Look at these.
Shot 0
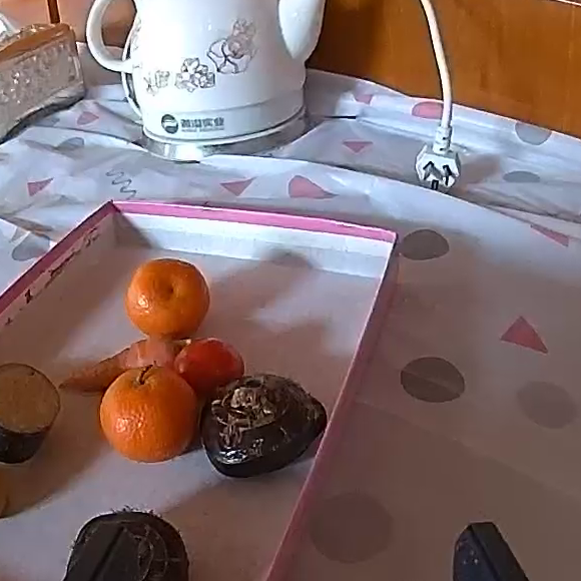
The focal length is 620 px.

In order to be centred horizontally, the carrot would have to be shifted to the right.
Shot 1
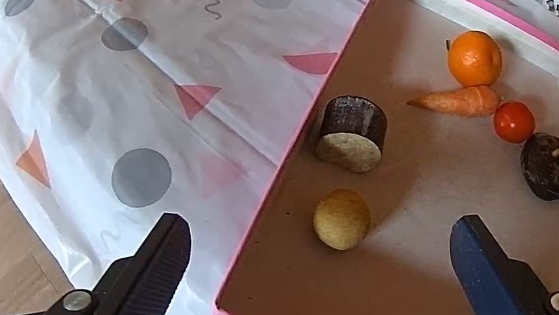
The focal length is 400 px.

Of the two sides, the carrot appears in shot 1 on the right.
